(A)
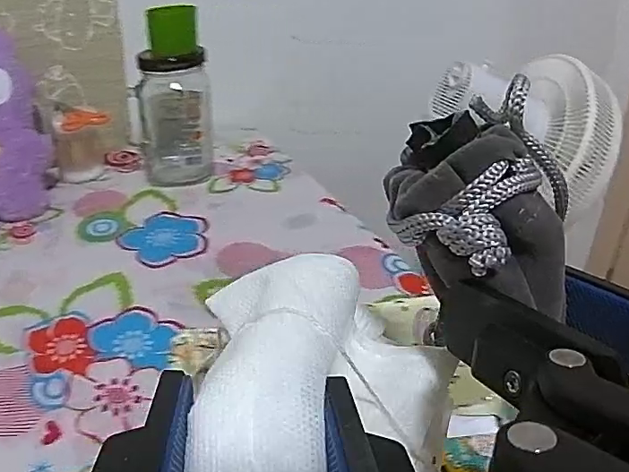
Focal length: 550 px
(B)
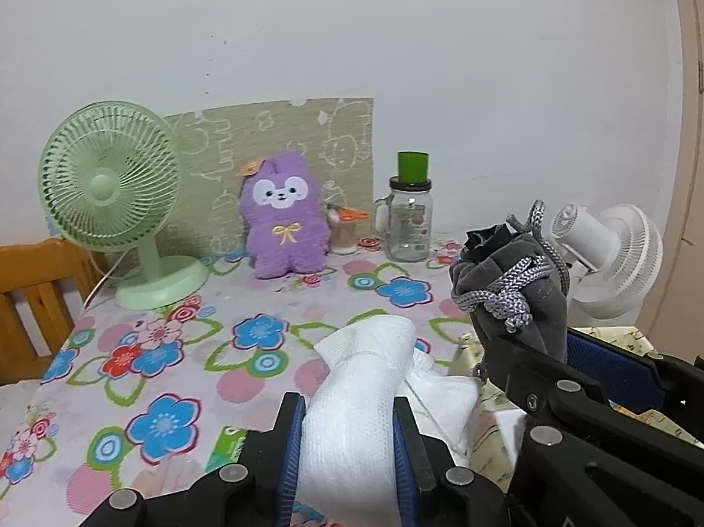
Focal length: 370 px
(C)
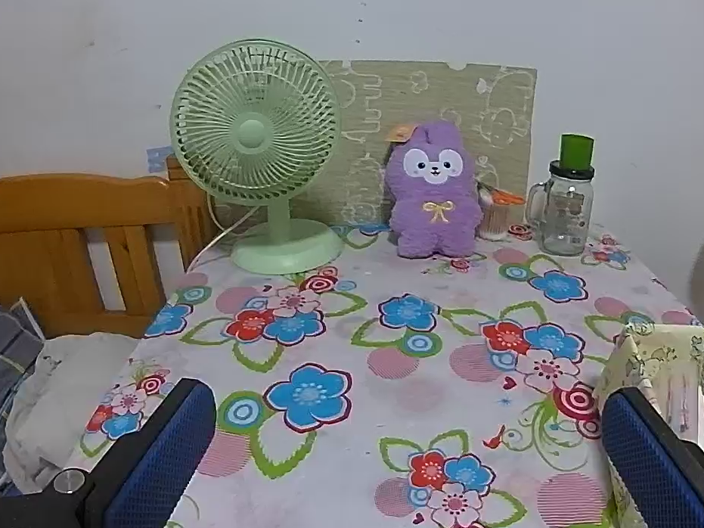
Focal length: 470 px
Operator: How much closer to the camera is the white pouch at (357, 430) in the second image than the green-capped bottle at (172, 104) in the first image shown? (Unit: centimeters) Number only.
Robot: 44.2
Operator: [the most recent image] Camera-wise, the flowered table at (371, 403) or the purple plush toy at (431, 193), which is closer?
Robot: flowered table
